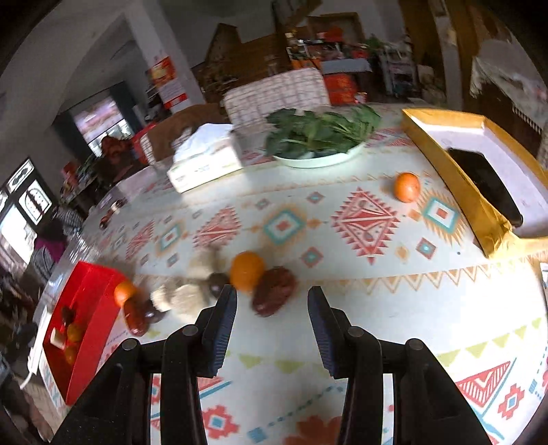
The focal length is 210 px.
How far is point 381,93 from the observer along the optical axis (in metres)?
2.54

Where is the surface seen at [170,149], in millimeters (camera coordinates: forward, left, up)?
(849, 469, 409)

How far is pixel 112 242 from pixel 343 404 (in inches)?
20.12

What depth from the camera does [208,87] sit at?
2643mm

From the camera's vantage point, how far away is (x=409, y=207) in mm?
193

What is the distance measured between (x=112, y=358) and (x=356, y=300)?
16.3cm

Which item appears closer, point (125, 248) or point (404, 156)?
point (404, 156)

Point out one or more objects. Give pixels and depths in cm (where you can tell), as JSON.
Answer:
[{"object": "dark red date", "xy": [274, 294], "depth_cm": 15.9}, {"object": "orange", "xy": [247, 270], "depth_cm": 17.2}, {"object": "gold box", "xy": [480, 205]}]

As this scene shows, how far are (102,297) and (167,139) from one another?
2.821ft

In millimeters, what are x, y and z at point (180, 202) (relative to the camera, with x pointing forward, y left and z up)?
(369, 170, 64)

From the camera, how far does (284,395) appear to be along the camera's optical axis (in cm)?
12.0

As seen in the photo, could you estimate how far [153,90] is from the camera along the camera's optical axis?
4.46m

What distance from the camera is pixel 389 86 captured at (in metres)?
2.38

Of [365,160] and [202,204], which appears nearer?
[365,160]

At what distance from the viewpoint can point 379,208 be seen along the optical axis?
0.680ft

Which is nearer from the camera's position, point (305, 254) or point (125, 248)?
point (305, 254)

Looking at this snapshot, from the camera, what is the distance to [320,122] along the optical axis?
267mm
